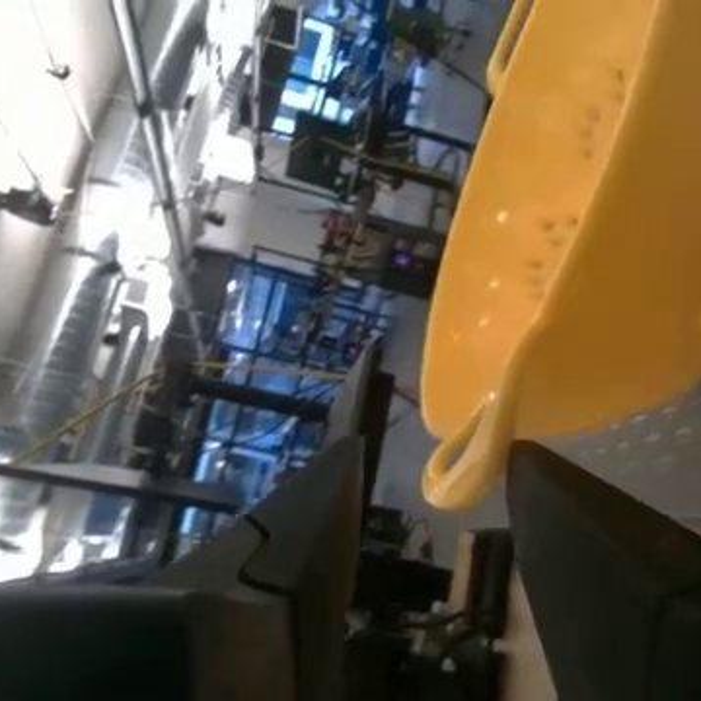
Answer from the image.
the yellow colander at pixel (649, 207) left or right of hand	right
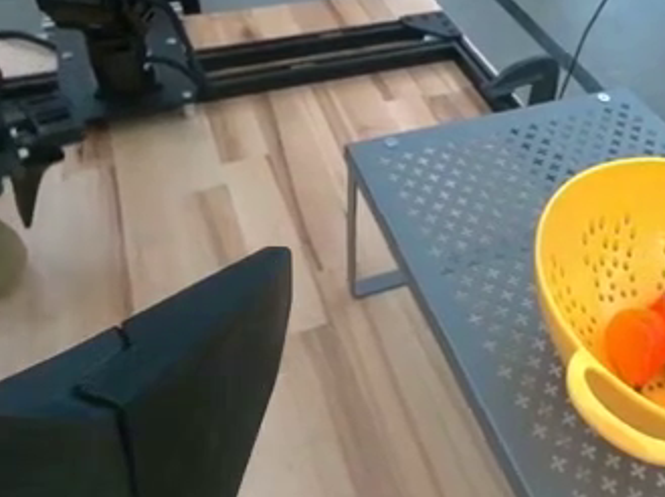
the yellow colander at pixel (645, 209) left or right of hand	right
